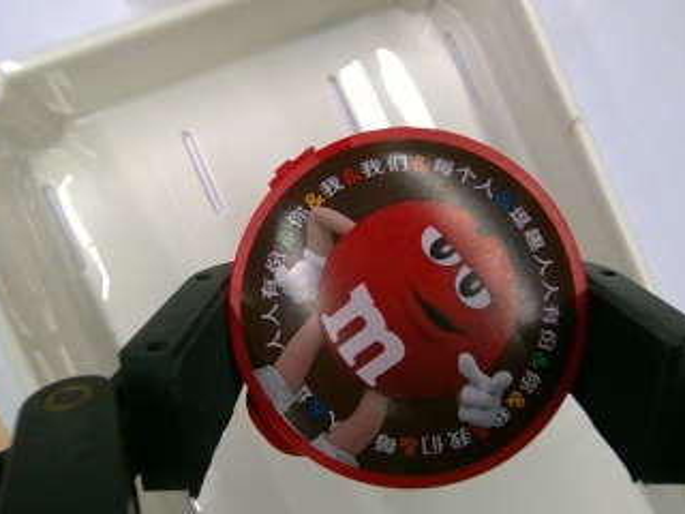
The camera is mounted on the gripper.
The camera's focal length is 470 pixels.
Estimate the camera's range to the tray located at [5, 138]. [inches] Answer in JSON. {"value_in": 6.5}
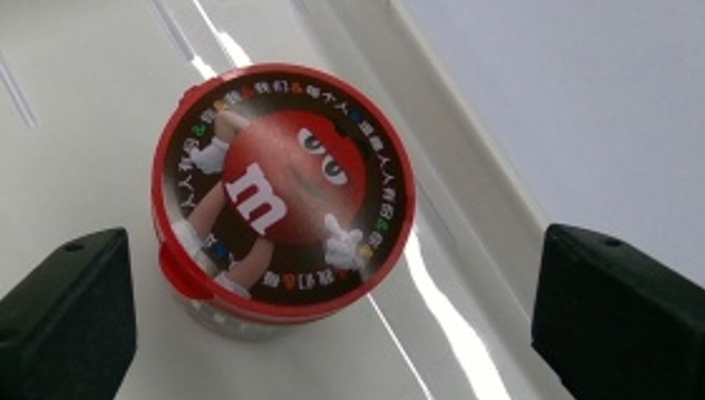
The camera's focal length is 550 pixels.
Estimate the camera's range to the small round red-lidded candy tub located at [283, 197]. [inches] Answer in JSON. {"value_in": 5.0}
